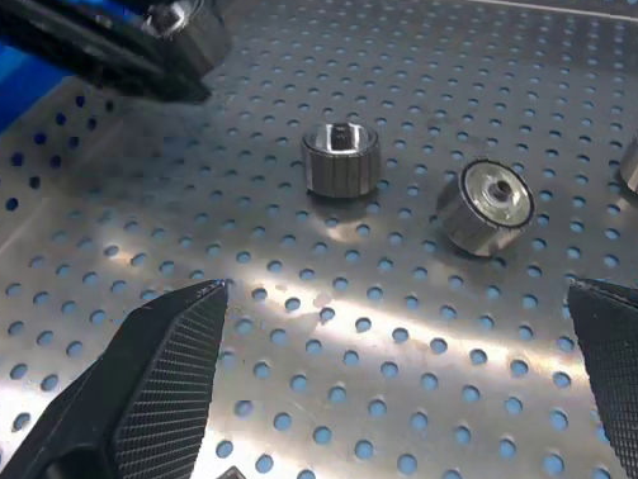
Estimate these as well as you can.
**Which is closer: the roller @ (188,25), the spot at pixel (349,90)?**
The roller @ (188,25), it seems.

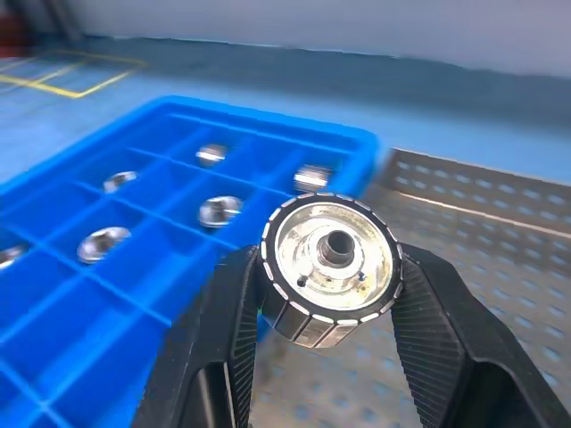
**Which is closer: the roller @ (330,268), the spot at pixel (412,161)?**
The roller @ (330,268), it seems.

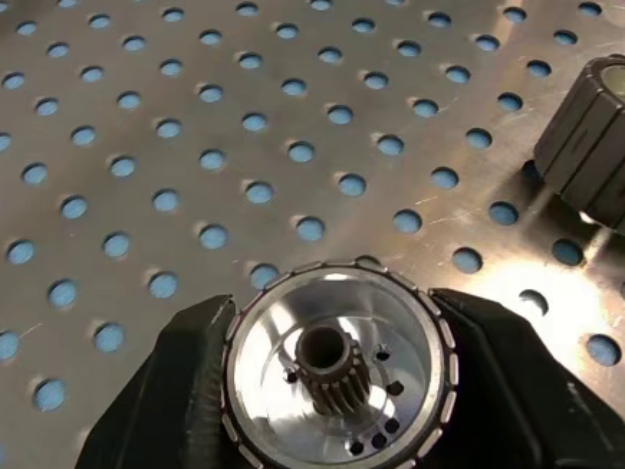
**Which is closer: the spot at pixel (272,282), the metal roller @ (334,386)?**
The metal roller @ (334,386), it seems.

